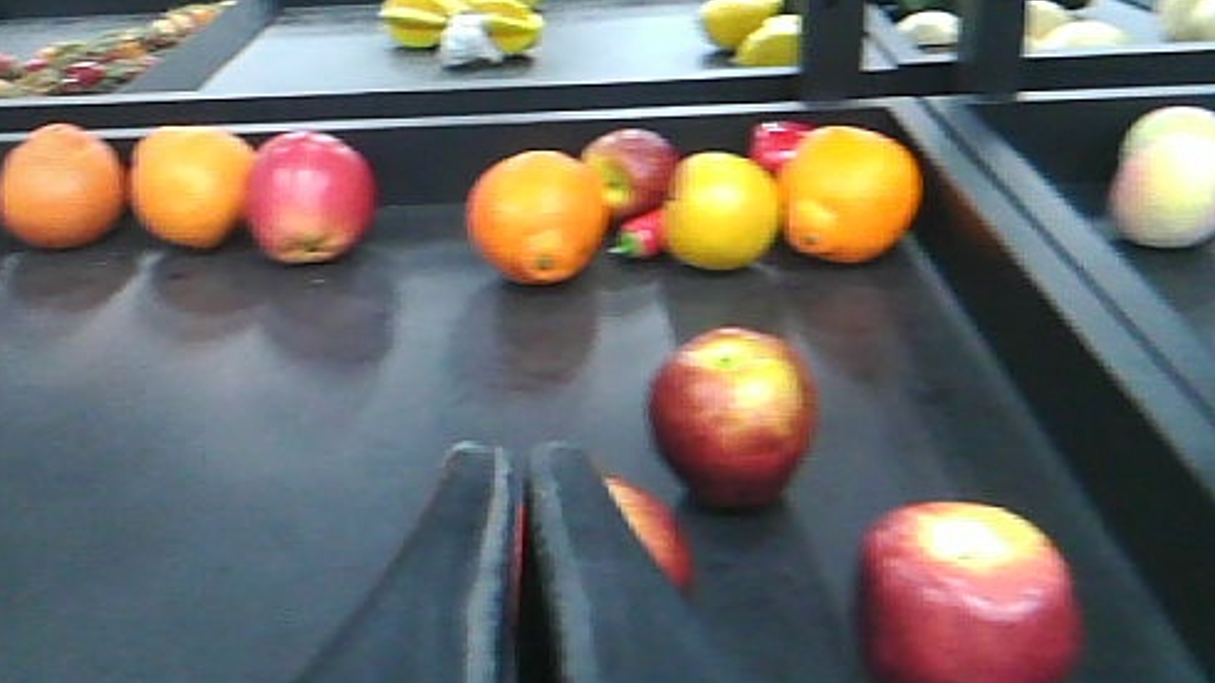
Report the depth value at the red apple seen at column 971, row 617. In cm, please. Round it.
42 centimetres
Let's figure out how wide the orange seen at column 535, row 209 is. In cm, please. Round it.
10 centimetres
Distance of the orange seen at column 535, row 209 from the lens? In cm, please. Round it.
82 centimetres
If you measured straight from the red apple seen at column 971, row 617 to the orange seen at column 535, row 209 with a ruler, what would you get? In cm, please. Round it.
44 centimetres
